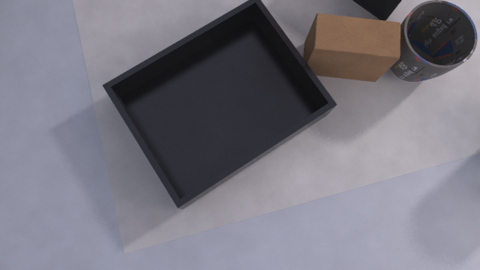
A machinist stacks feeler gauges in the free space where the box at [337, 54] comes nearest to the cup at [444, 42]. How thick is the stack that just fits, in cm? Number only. 0.4
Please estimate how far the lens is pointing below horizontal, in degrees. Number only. 78
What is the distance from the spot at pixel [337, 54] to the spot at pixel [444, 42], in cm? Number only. 16.5
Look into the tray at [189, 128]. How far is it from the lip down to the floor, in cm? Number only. 4.1
